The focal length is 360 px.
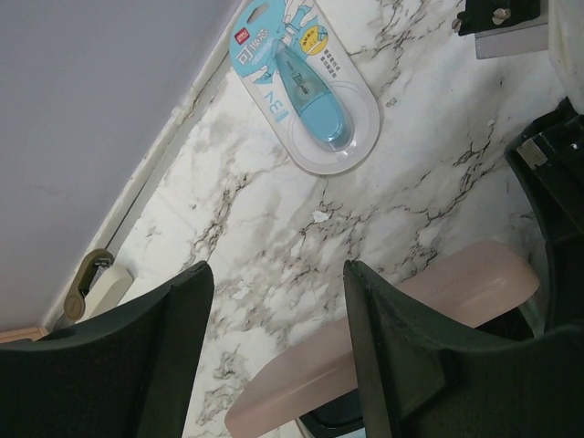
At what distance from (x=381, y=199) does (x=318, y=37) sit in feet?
0.430

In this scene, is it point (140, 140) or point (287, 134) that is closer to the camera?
point (287, 134)

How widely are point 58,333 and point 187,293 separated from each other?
4.1 centimetres

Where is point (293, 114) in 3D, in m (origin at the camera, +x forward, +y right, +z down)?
(0.268, -0.001, -0.082)

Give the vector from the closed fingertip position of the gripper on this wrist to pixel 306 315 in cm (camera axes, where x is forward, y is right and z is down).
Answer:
(10.4, 1.5, 4.6)

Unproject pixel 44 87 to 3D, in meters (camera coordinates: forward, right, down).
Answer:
(0.246, -0.175, -0.095)

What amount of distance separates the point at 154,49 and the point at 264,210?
159mm

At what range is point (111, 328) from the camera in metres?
0.077

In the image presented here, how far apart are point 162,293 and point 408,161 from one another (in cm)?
18.1

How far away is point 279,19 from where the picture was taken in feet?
0.918

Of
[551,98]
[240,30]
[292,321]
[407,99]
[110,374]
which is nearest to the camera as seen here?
[110,374]

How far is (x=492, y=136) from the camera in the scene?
21.3cm

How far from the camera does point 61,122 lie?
0.886ft

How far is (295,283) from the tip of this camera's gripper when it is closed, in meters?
0.113

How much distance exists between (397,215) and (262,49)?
0.561ft

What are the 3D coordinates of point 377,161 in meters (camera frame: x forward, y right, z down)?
(0.241, 0.055, -0.042)

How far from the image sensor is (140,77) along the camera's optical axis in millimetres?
293

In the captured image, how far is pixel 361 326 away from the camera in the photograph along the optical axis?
0.113 m

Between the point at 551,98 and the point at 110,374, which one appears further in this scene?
the point at 551,98

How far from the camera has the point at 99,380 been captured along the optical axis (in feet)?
0.202

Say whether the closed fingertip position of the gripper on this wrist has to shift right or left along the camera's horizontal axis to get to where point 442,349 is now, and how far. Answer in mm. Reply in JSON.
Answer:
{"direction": "right", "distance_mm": 30}

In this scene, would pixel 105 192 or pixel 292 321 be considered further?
pixel 105 192

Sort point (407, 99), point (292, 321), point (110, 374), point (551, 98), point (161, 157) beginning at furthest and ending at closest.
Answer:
point (161, 157) > point (292, 321) > point (407, 99) > point (551, 98) > point (110, 374)

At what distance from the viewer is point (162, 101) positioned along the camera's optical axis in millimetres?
323

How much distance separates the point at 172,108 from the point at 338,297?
0.232 metres

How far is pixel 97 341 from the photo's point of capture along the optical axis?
0.067m

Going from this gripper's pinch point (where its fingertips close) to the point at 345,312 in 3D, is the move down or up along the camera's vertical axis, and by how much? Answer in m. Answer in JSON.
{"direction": "down", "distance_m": 0.042}
